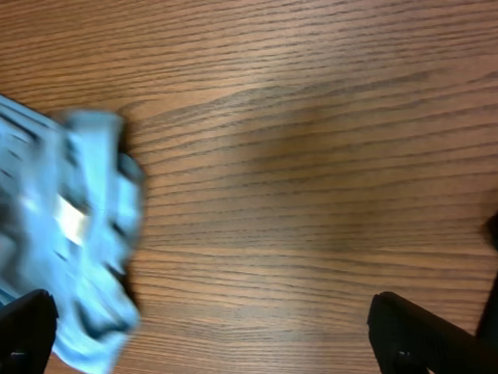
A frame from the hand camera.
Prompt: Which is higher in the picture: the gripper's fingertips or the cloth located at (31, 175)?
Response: the cloth located at (31, 175)

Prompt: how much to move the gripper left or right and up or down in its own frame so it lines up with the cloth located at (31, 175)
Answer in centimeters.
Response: 15.4 centimetres to the left, then 3.9 centimetres down

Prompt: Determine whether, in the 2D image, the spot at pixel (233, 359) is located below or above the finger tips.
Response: below

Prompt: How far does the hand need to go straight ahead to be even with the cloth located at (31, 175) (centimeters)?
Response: 19.0 centimetres

